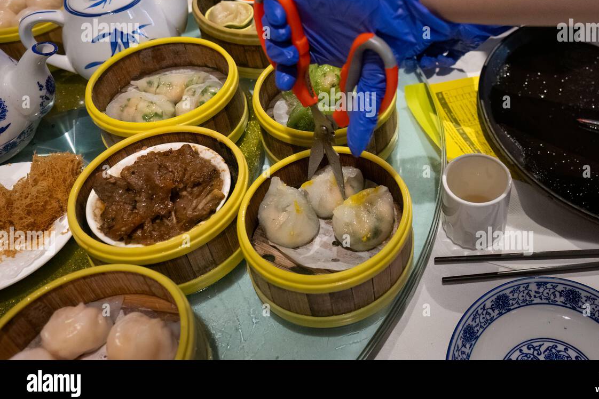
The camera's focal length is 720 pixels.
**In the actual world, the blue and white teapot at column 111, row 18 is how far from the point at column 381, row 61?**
33.7 centimeters

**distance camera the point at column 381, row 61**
59.5 centimeters

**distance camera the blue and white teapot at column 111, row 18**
77.1 centimeters

